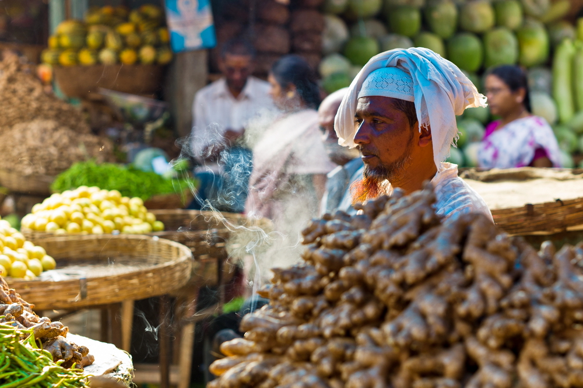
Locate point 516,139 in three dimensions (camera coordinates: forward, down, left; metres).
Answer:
(4.03, -0.40, -1.65)

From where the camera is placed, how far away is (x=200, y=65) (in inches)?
215

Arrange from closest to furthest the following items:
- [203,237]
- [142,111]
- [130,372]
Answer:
[130,372] → [203,237] → [142,111]

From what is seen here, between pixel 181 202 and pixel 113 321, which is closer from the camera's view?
pixel 113 321

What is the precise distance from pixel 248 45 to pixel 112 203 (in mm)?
2061

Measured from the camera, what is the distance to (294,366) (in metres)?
0.98

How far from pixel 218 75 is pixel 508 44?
2.94m

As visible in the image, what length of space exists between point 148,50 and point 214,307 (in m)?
2.81

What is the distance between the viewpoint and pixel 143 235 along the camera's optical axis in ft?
11.5

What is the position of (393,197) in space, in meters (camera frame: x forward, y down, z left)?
(1.05, 0.01, -0.19)

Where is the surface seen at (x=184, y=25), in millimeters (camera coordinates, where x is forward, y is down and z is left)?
(5414, -1655, 1055)

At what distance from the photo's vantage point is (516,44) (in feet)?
18.5

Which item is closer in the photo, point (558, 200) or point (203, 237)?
point (558, 200)

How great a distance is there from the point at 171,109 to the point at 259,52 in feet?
3.75

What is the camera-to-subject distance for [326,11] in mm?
5641

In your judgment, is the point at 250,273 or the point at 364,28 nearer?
the point at 250,273

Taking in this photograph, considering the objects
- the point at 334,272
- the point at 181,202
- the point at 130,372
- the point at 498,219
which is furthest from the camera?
the point at 181,202

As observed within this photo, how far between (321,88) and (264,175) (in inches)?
67.9

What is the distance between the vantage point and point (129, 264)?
3275 millimetres

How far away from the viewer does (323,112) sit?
3.22 metres

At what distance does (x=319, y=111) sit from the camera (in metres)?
3.29

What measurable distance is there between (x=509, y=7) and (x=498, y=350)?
223 inches

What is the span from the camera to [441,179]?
2006 mm
